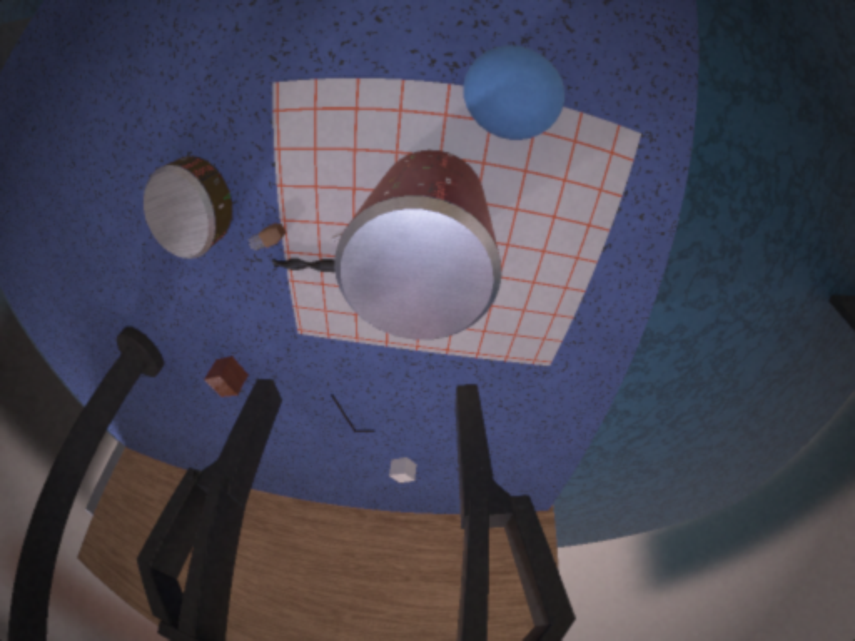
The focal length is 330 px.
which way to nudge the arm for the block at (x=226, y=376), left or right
left

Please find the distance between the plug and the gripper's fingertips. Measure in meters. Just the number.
0.160

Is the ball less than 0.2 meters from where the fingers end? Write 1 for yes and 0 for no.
1

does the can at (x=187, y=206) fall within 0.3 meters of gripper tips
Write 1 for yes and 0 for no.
1

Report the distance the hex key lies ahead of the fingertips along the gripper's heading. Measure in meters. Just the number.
0.150

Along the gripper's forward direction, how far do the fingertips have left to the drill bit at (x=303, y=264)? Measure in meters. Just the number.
0.129

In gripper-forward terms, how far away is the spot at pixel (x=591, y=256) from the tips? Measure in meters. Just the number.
0.123

